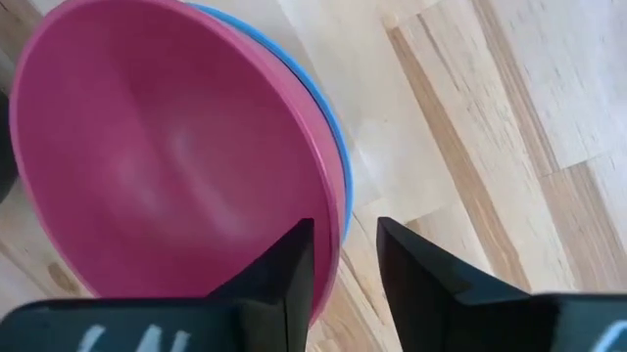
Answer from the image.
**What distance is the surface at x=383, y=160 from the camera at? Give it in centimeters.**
The distance from the camera to the surface at x=383, y=160 is 19.3cm.

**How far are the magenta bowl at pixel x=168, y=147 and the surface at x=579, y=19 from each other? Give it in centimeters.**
The distance of the magenta bowl at pixel x=168, y=147 from the surface at x=579, y=19 is about 21.5cm.

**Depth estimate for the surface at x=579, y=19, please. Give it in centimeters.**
The scene depth at the surface at x=579, y=19 is 15.3cm.

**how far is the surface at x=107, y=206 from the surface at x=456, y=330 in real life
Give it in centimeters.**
distance from the surface at x=456, y=330 to the surface at x=107, y=206 is roughly 16.2cm

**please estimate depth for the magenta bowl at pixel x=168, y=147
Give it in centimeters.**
The magenta bowl at pixel x=168, y=147 is at a depth of 16.5cm.

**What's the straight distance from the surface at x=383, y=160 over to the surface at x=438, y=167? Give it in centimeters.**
Going straight from the surface at x=383, y=160 to the surface at x=438, y=167 covers 3.3cm.

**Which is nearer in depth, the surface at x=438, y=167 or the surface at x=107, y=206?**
When the surface at x=438, y=167 and the surface at x=107, y=206 are compared by distance to the camera, the closer is the surface at x=107, y=206.

